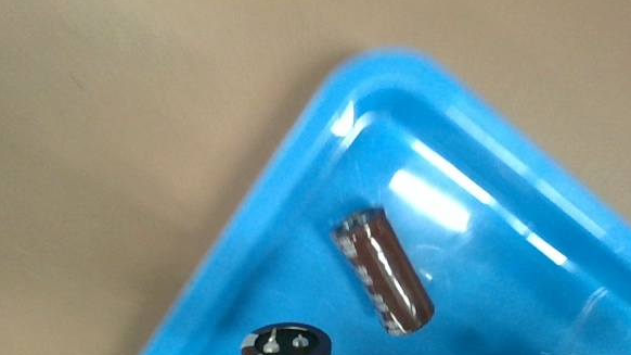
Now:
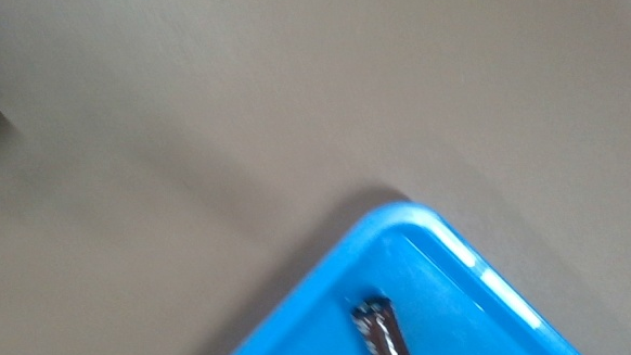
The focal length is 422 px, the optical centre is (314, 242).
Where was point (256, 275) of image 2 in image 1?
[196, 198]
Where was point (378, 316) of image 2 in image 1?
[366, 227]
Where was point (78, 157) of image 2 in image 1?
out of view
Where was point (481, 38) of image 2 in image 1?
out of view
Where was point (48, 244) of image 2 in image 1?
out of view
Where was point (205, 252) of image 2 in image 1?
[121, 174]
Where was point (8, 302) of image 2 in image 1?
out of view
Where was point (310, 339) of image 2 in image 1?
[282, 278]
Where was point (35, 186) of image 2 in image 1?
out of view
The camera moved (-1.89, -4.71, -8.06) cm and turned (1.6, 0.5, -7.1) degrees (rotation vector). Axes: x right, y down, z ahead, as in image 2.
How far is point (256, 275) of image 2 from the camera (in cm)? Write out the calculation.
Same point in image 1: (196, 198)
Lens distortion: small
With the camera's turn undone = (196, 198) rotated by (-1.6, -0.5, 7.1) degrees = (198, 195)
Disparity in y = 195 - 275 = -80 px
Pixels from centre = 195 - 242 = -47 px
Depth = (focal length * move down - pixels from centre * move ahead) / disparity = (422 * (-4.71) - (-47) * (-8.06)) / (-80) = (-1987.62 - 378.82) / (-80) = -2366.44 / (-80) = 29.6 cm
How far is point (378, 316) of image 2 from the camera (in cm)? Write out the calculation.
Same point in image 1: (366, 227)
Lens distortion: small
With the camera's turn undone = (366, 227) rotated by (-1.6, -0.5, 7.1) degrees = (363, 245)
Disparity in y = 245 - 316 = -71 px
Pixels from centre = 245 - 242 = 3 px
Depth = (focal length * move down - pixels from centre * move ahead) / disparity = (422 * (-4.71) - 3 * (-8.06)) / (-71) = (-1987.62 - (-24.18)) / (-71) = -1963.44 / (-71) = 27.7 cm
